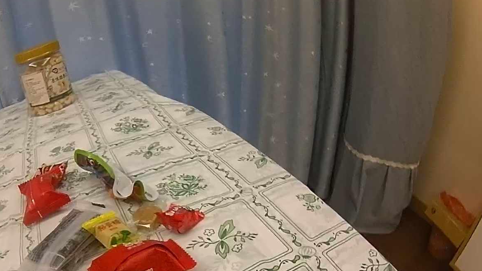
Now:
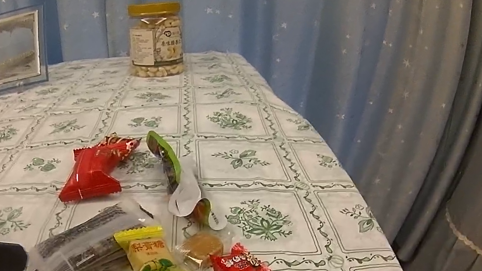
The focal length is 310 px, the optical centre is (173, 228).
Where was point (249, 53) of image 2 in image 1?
[126, 66]
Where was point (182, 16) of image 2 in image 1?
[61, 52]
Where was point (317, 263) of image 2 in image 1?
[233, 197]
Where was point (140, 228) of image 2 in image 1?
[99, 216]
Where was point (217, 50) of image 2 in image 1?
[97, 72]
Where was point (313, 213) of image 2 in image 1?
[218, 168]
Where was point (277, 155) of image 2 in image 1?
[177, 139]
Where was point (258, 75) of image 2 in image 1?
[140, 83]
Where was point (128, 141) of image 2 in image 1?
[59, 165]
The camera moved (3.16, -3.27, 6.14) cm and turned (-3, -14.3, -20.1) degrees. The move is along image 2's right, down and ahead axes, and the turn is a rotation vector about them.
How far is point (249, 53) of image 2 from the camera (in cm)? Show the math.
Match in image 1: (126, 66)
Lens distortion: too large to triangulate
Depth ~ 72.3 cm
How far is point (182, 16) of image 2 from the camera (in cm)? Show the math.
Match in image 1: (61, 52)
Lens distortion: too large to triangulate
Depth ~ 65.5 cm
